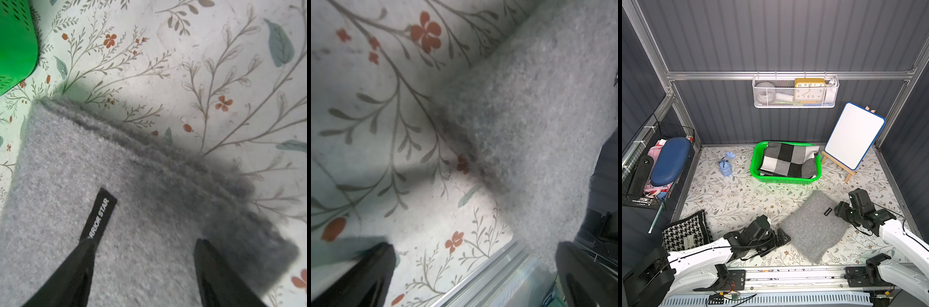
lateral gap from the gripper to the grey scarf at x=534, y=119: Right: 3.0 centimeters.
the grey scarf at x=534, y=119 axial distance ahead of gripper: 2.0 centimeters.
